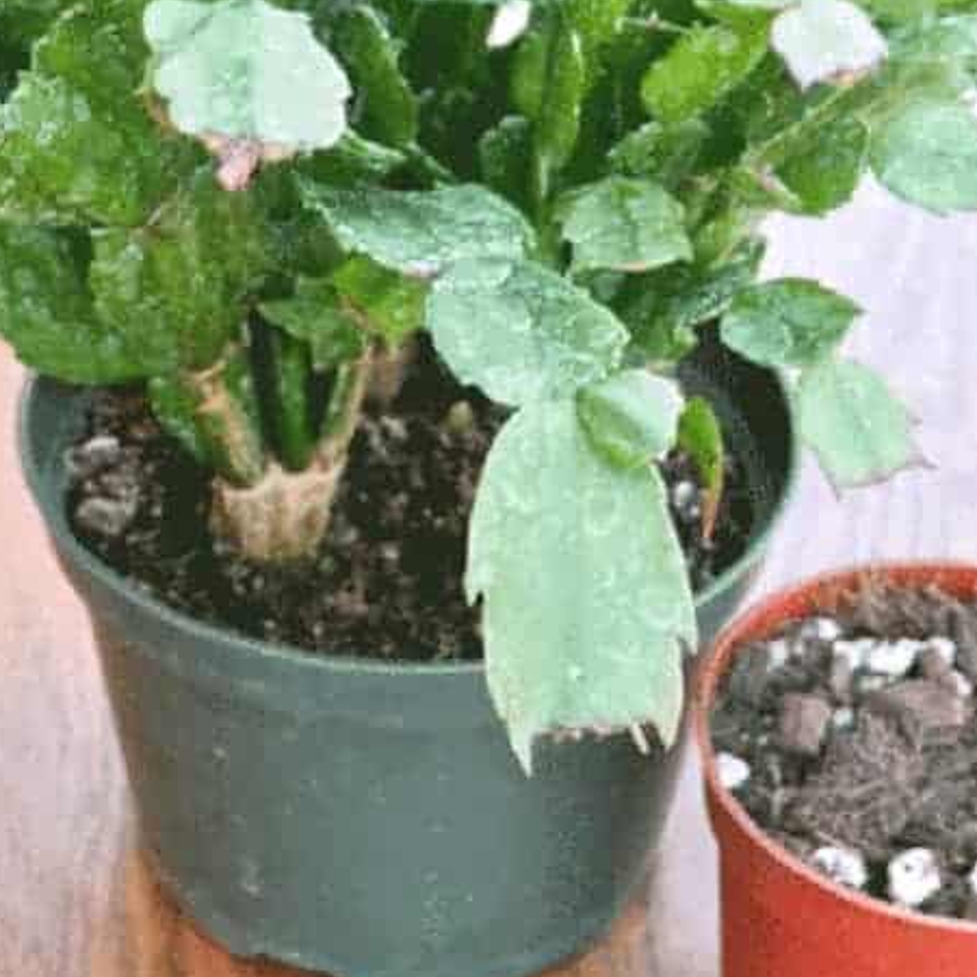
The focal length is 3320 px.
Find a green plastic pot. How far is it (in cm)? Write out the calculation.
Pixel: (378, 767)
Opposite edges: (124, 748), (670, 787)
Size in the image = √((670 - 124)² + (787 - 748)²) = 547 px
Real size ≈ 10.8 cm
Depth = focal length · real size / size in the image = 3320 · 10.8 / 547 = 65.6 cm
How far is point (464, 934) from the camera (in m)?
0.671
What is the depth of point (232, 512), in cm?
65.7
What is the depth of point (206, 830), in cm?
66.6
